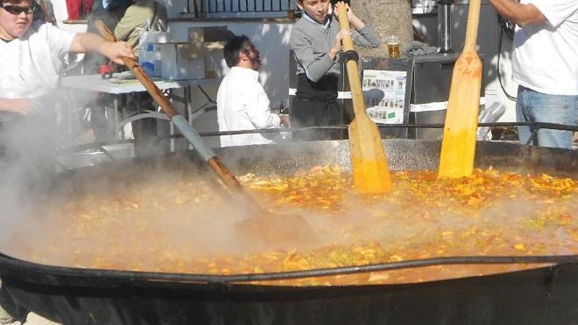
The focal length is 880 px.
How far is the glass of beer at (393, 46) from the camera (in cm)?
723.0
